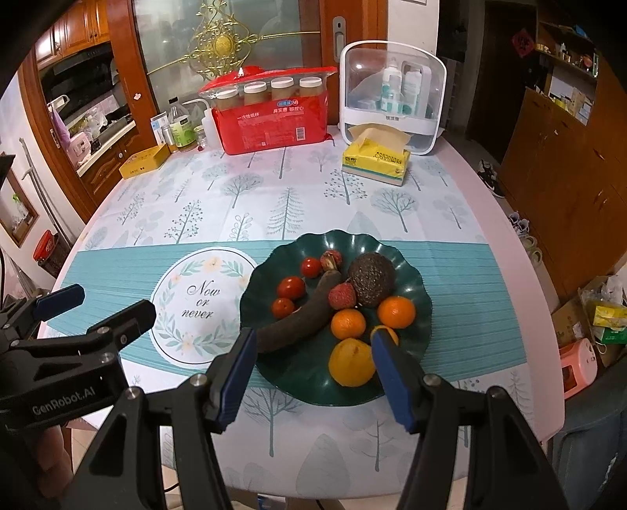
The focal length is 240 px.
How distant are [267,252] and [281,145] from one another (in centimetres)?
36.0

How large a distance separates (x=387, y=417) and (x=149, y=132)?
1070 millimetres

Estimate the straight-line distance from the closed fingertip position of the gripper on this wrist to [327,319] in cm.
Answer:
14.2

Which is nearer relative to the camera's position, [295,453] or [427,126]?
[295,453]

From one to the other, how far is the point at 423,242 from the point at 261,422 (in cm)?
35.5

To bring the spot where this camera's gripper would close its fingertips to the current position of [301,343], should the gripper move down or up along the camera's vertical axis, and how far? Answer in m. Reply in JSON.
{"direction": "down", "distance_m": 0.050}

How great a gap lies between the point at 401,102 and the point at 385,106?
0.04m

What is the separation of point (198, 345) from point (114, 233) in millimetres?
414

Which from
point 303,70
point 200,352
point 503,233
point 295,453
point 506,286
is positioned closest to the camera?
point 295,453

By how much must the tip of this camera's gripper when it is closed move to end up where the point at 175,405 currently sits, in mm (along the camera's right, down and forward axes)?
(-46, 7, -71)

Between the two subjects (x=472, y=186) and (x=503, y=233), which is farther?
(x=472, y=186)

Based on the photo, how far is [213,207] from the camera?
0.44 meters

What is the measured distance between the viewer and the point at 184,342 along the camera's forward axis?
28.5 cm

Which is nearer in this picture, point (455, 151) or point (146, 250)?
point (146, 250)

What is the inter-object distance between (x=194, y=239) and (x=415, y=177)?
478 millimetres

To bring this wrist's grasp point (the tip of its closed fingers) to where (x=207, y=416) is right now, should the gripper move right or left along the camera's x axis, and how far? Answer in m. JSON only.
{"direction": "left", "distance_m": 0.035}

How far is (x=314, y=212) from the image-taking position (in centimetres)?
41.7

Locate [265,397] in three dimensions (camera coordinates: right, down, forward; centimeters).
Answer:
(-5.6, 14.8, 24.5)

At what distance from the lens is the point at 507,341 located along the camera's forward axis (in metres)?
0.26

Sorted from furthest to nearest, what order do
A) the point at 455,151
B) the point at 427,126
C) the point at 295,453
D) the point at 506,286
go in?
the point at 455,151, the point at 427,126, the point at 506,286, the point at 295,453

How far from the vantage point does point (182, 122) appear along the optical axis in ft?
1.82

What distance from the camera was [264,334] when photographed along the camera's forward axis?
253 millimetres

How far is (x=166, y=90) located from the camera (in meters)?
0.53

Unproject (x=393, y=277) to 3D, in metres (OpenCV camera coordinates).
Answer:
(0.094, 0.009, 0.273)

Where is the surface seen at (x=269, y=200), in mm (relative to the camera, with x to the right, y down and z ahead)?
(-87, -134, 443)

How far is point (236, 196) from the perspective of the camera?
0.46 metres

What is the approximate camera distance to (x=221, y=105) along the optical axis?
0.44m
